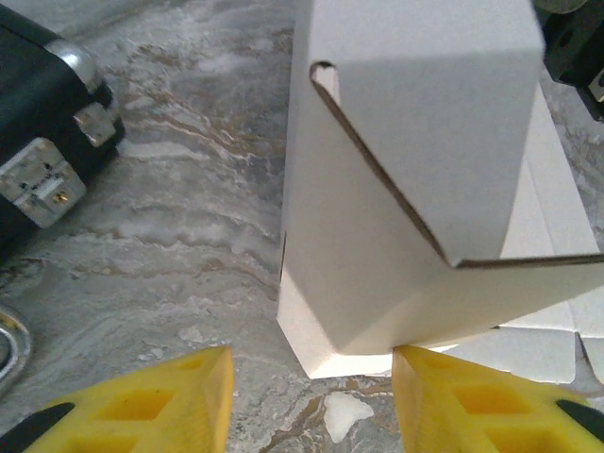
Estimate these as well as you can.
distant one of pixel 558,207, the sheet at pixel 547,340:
Pixel 558,207
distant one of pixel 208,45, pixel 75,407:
Pixel 208,45
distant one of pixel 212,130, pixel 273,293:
Pixel 212,130
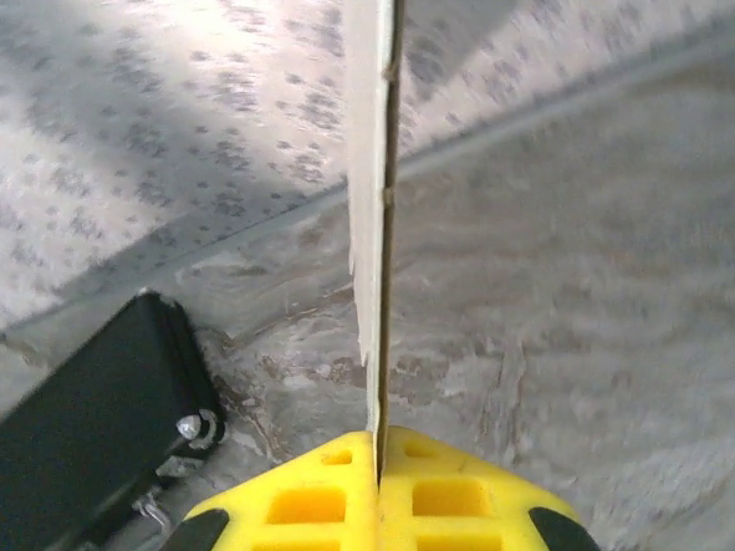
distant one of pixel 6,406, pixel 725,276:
Pixel 6,406
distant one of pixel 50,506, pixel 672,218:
Pixel 50,506
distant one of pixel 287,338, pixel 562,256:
Pixel 287,338
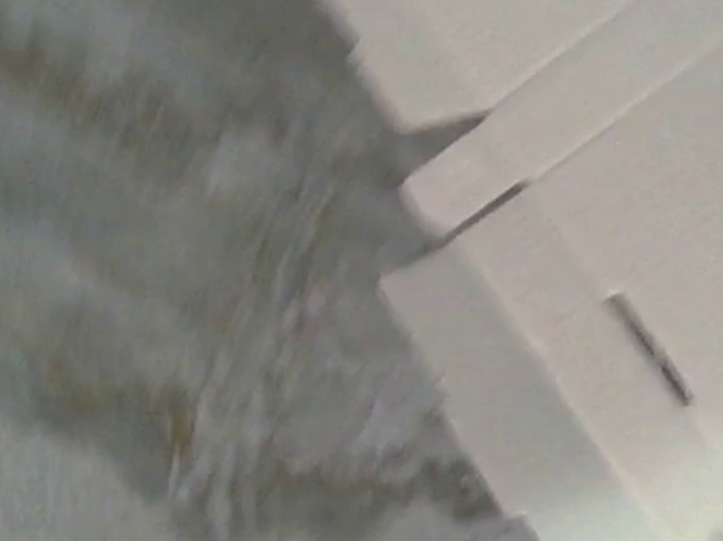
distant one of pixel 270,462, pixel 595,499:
Pixel 270,462
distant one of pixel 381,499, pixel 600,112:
Pixel 381,499
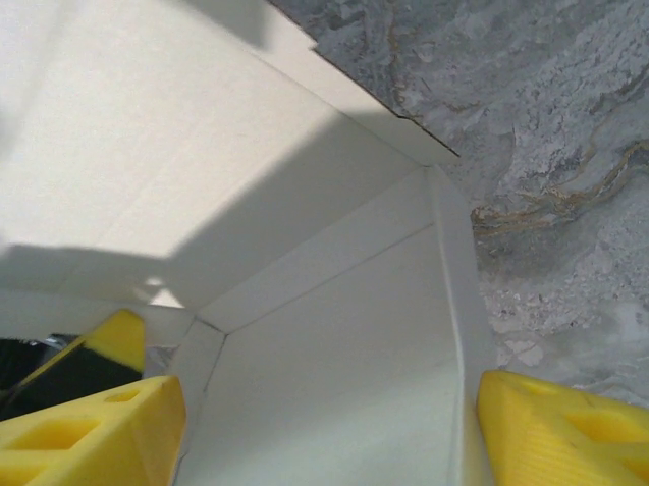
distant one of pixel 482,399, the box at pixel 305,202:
The box at pixel 305,202
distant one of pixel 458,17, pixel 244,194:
Pixel 458,17
